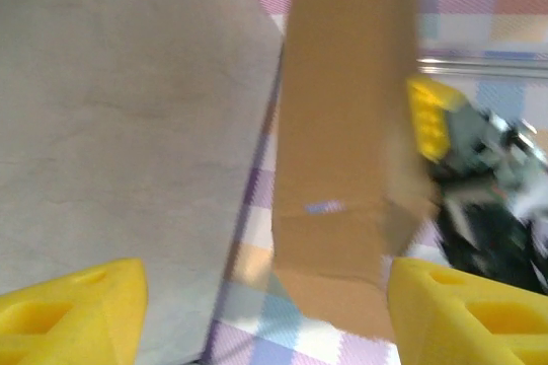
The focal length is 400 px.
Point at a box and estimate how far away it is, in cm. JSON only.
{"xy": [355, 190], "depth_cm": 28.1}
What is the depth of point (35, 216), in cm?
43.4
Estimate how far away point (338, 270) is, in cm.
28.0
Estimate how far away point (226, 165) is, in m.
0.786
